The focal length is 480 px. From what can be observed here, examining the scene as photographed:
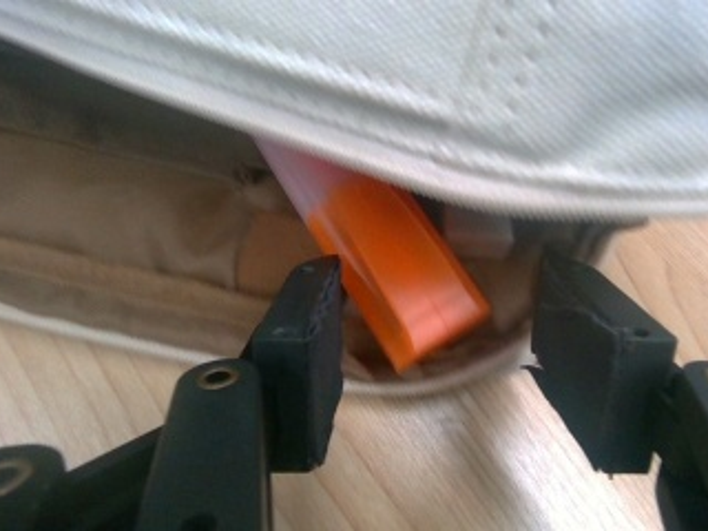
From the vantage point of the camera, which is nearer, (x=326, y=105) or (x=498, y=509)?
(x=326, y=105)

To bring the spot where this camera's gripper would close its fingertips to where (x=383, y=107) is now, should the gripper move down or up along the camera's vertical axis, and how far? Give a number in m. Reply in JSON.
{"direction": "up", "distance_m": 0.028}

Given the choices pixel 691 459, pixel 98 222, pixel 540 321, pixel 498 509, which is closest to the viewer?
pixel 691 459

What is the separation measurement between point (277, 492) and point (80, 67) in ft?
0.310

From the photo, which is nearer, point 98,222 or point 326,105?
point 326,105

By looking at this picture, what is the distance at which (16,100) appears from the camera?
0.477 feet

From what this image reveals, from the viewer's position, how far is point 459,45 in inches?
2.41

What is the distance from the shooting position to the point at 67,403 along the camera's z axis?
12.3 cm

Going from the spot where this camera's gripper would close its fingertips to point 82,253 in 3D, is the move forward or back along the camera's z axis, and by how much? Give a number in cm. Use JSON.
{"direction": "forward", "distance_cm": 1.9}

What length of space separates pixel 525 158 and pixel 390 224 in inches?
1.21

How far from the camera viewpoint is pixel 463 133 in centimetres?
6.6

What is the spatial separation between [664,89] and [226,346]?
10.4 cm

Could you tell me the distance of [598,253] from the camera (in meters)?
0.104

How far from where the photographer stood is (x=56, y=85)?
0.483ft

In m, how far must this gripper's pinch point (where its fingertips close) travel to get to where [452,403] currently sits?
0.031

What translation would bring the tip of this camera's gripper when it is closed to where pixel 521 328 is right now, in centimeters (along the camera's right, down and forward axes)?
(2.2, 0.9, 0.3)

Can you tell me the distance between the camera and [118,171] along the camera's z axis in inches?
5.48

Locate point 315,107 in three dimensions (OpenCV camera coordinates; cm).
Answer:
(-0.5, -2.3, 7.0)

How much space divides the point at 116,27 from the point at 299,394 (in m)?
0.062

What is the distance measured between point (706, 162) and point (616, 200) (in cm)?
1.3

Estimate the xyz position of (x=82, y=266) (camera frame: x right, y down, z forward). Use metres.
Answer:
(-0.068, 0.000, 0.128)

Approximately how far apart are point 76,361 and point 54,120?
6.9cm

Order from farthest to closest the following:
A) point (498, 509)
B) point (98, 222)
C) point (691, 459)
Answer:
point (98, 222) > point (498, 509) > point (691, 459)

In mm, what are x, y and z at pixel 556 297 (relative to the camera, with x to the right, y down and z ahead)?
(37, 6, 84)

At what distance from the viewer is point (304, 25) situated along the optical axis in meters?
0.066

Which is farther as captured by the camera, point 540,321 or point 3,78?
point 3,78

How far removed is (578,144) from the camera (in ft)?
0.205
